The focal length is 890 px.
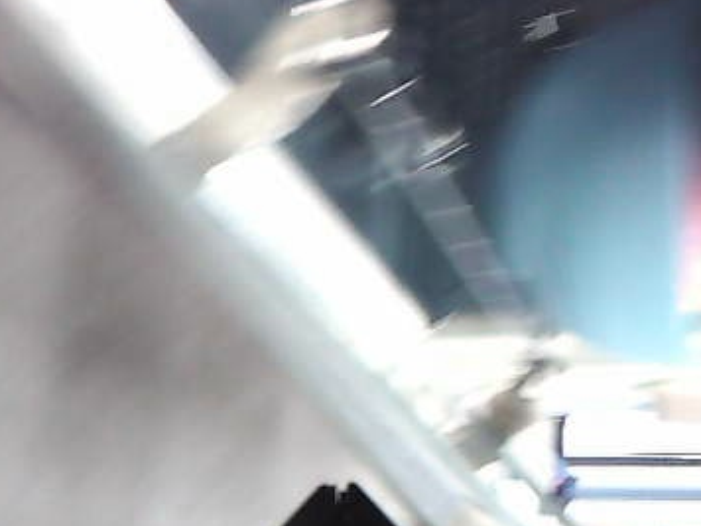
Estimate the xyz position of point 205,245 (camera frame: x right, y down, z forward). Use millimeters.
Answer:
(-28, -3, 173)

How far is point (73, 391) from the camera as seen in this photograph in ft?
0.782

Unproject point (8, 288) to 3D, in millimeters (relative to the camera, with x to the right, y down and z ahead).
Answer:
(-84, 6, 219)

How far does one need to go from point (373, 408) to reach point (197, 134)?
0.064 m

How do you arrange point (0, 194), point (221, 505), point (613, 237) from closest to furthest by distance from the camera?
point (0, 194) → point (613, 237) → point (221, 505)

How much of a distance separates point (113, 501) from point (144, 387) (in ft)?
0.117

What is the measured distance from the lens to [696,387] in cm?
36.6

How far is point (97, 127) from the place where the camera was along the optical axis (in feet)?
0.594

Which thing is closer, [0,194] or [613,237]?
[0,194]

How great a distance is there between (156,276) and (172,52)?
0.104m

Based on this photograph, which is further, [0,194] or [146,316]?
[146,316]

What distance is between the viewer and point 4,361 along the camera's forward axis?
0.217 m

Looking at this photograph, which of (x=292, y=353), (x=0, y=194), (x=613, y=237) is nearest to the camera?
(x=292, y=353)

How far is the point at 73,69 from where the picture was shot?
17.8cm

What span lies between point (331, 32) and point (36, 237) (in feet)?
0.335

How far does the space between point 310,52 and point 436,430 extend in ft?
0.262

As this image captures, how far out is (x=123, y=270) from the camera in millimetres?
263

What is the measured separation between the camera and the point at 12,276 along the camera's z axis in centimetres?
22.1

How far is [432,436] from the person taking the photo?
18.4cm

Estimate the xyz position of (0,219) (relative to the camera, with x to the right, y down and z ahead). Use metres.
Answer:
(-0.085, -0.010, 0.219)

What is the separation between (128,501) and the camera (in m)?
0.257

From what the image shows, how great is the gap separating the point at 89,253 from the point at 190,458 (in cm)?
8.1
